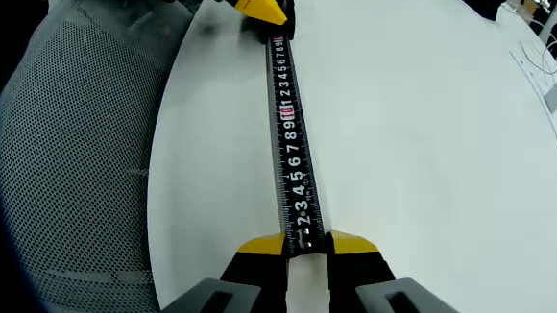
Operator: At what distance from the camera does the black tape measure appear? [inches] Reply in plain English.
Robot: Depth: 5.0 inches.
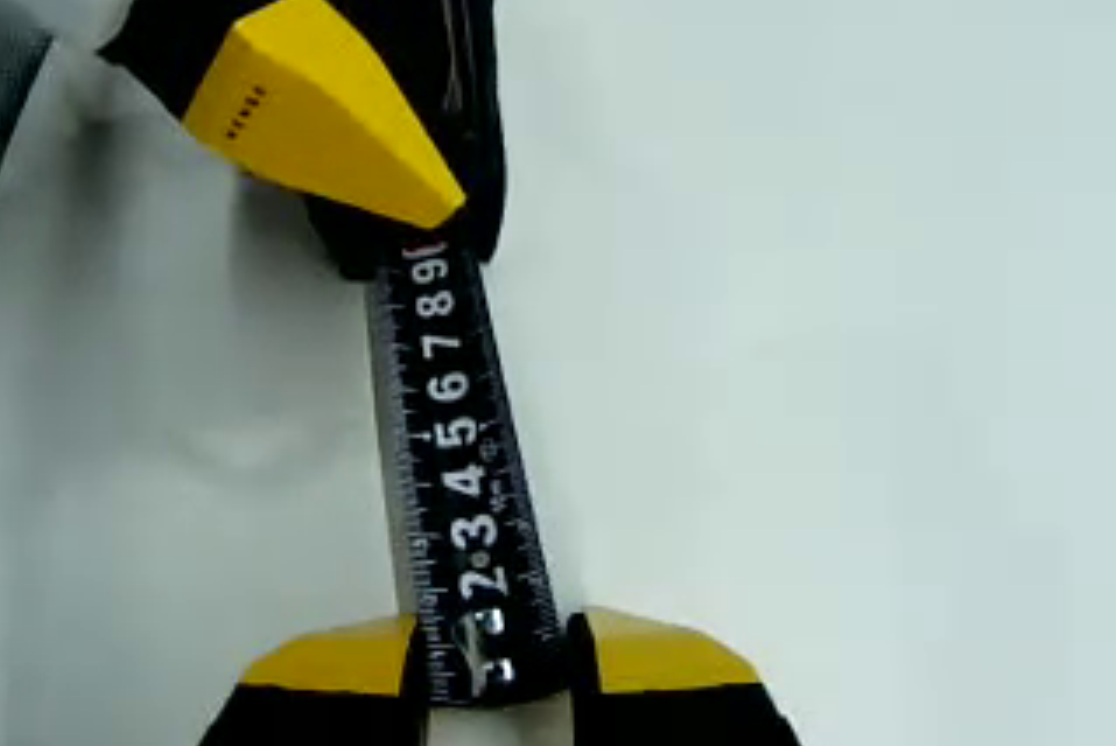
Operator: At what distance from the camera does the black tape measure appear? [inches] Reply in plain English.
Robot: Depth: 5.0 inches.
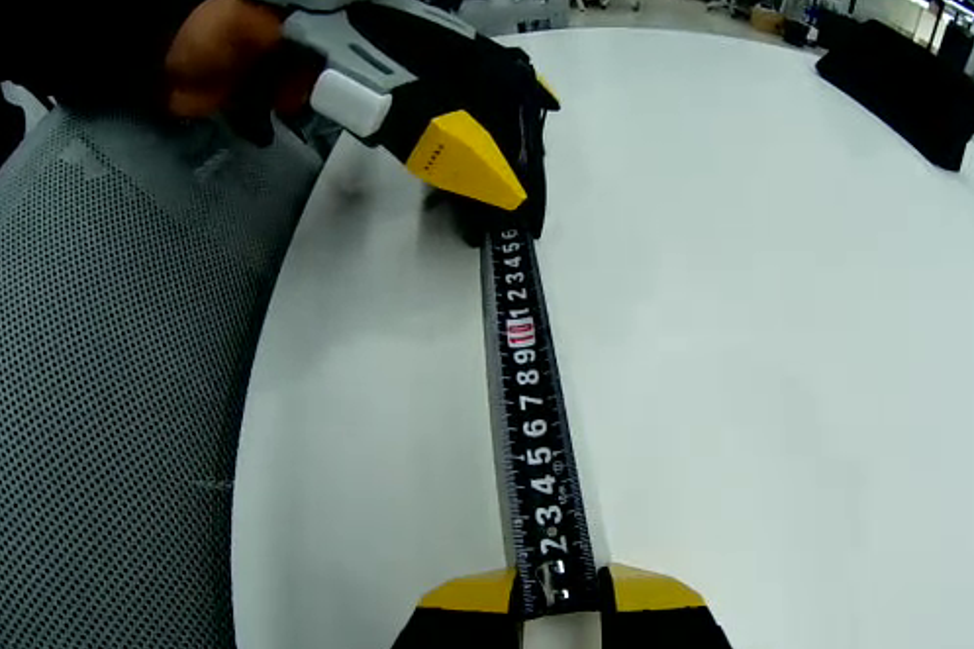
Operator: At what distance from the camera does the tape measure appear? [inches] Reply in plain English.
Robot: Depth: 5.1 inches.
